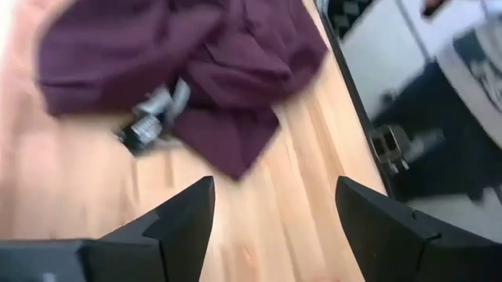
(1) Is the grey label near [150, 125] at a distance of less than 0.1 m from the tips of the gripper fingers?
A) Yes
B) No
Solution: B
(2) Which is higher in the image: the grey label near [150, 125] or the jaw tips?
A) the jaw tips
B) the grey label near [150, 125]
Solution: B
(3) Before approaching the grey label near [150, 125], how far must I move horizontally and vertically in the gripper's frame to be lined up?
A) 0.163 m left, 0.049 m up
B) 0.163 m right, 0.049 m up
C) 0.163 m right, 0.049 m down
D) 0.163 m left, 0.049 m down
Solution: D
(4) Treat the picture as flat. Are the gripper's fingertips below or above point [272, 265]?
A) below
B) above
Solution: B
